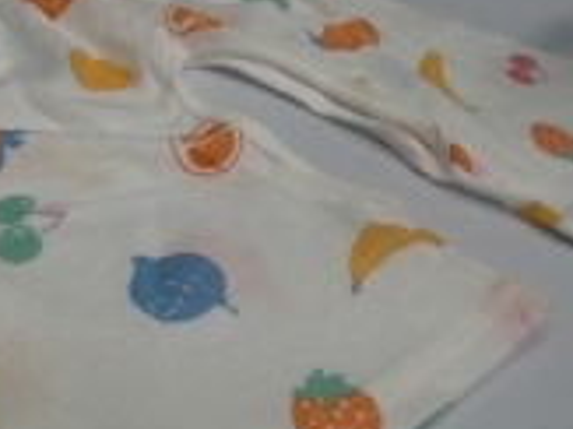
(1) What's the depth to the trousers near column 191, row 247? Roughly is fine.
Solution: 23 centimetres
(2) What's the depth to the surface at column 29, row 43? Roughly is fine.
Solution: 31 centimetres
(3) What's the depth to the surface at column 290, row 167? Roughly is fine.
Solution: 27 centimetres
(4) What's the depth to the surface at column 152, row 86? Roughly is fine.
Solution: 30 centimetres
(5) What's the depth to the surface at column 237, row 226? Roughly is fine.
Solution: 24 centimetres
